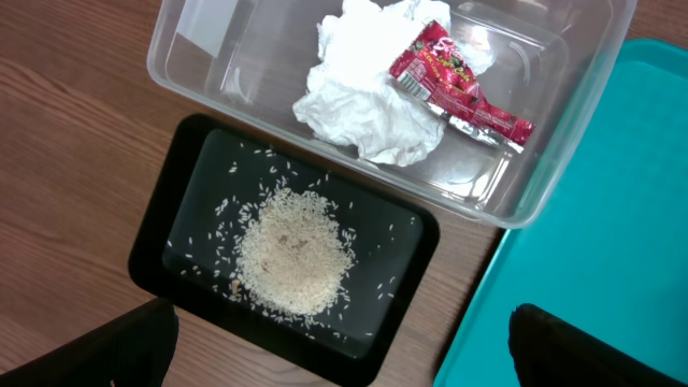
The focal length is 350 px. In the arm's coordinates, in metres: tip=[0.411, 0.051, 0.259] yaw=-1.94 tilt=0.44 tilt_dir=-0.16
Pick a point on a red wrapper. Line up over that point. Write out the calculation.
Red wrapper: pixel (431, 70)
Spot straight below the gripper: (369, 222)
Gap right in the image ≈ 0.055 m
Gap up in the image ≈ 0.141 m
Image right, in the arm's axes = (cos(yaw), sin(yaw)) = (cos(-1.94), sin(-1.94)) = (-0.361, -0.933)
Image up, in the arm's axes = (-sin(yaw), cos(yaw)) = (0.933, -0.361)
Move = gap right · image right + gap up · image up = 0.055 · (-0.361, -0.933) + 0.141 · (0.933, -0.361) = (0.112, -0.102) m
Goal = tip + move = (0.411, 0.051) + (0.112, -0.102) = (0.523, -0.051) m
Distance to move = √(0.112² + (-0.102)²) = 0.151 m
Already lined up (within 0.02 m)? 0.151 ≥ 0.02, so no
